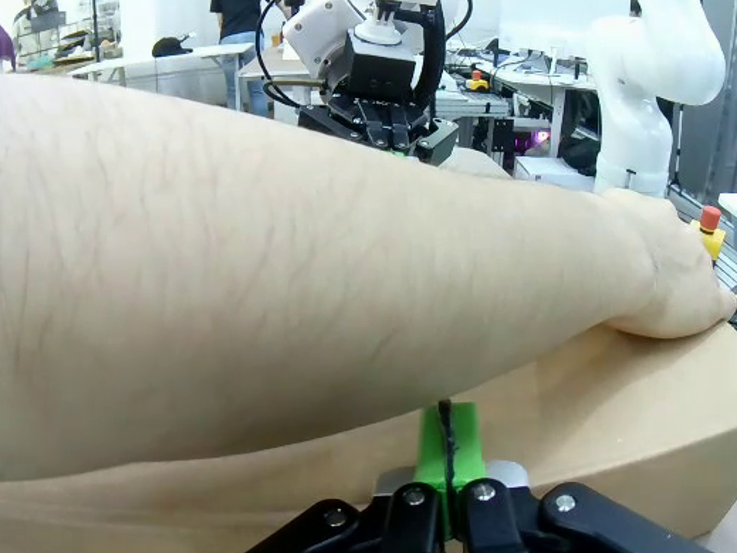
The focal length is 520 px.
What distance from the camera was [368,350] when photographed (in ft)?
0.37

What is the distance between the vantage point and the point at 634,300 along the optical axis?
0.583 ft

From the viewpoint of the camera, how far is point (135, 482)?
0.15 m

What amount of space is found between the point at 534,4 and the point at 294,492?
240.6cm

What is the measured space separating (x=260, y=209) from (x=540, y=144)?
2886 millimetres

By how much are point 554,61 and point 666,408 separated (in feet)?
7.53

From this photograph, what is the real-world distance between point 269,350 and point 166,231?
31 mm

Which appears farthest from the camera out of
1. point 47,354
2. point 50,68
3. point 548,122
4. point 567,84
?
point 50,68

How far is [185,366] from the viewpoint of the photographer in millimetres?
92

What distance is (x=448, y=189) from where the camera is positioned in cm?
13.1

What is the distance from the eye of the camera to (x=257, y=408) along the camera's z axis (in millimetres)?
105

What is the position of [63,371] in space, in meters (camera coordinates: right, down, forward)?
(-0.055, 0.017, 0.080)

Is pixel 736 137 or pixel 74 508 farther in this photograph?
pixel 736 137

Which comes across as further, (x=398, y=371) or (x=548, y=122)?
(x=548, y=122)

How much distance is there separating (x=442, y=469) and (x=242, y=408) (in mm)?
49

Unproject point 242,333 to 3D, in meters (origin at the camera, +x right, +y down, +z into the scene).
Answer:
(-0.024, 0.011, 0.096)

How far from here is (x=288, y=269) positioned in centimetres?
10.0

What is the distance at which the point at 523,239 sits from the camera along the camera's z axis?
13.6 centimetres

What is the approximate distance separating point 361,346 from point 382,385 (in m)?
0.01

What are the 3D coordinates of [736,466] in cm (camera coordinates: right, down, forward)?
(16.8, 8.8, 18.2)

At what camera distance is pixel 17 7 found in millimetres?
3265

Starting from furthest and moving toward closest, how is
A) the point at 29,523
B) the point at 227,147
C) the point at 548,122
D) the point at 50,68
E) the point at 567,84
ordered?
1. the point at 50,68
2. the point at 548,122
3. the point at 567,84
4. the point at 29,523
5. the point at 227,147

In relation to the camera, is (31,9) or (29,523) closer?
(29,523)
